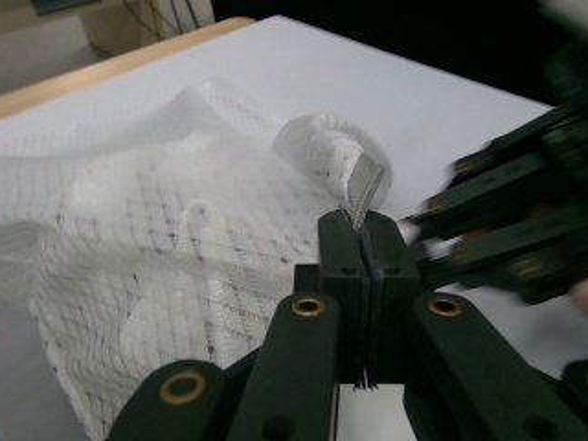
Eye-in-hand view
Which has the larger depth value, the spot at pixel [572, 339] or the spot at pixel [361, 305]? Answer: The spot at pixel [572, 339]
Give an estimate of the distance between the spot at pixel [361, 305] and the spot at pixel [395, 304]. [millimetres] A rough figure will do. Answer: 7mm
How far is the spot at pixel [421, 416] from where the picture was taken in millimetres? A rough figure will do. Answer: 69mm
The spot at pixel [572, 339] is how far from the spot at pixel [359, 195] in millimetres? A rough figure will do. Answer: 183mm
